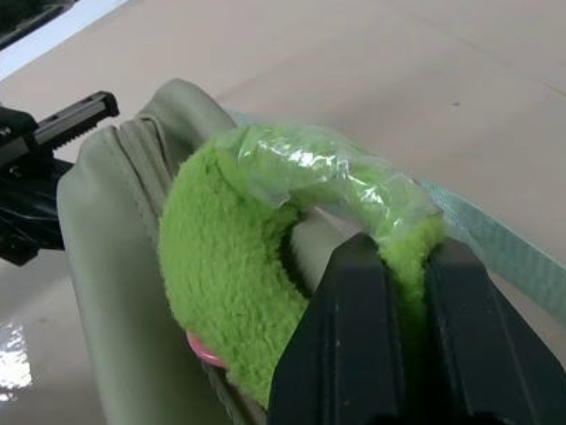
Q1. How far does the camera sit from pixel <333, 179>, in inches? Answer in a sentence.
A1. Measured from the camera, pixel <333, 179> is 3.8 in away.

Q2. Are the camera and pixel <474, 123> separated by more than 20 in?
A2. nope

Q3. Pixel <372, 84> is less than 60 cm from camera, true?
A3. yep

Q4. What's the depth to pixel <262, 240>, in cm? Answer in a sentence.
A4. Looking through the camera, pixel <262, 240> is about 10.8 cm away.

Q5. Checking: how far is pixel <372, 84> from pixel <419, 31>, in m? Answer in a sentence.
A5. The distance of pixel <372, 84> from pixel <419, 31> is about 0.058 m.

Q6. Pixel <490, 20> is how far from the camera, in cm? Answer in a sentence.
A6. Pixel <490, 20> has a depth from the camera of 36.8 cm.

